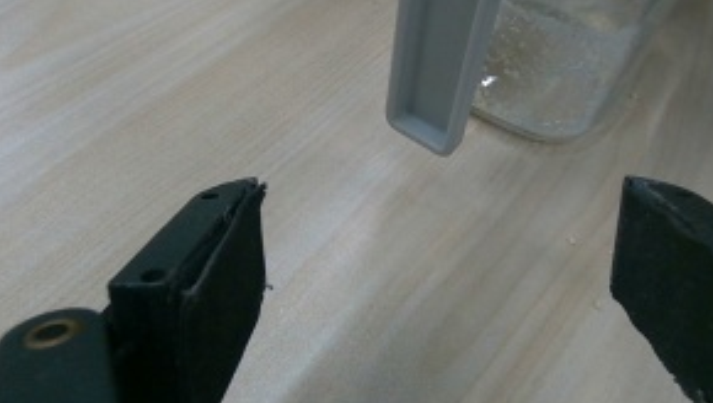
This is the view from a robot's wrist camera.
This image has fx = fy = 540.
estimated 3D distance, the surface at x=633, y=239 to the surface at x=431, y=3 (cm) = 6.6
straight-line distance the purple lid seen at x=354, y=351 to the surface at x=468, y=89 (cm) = no purple lid in view
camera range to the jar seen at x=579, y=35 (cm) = 14.3
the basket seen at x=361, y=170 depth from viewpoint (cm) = no basket in view
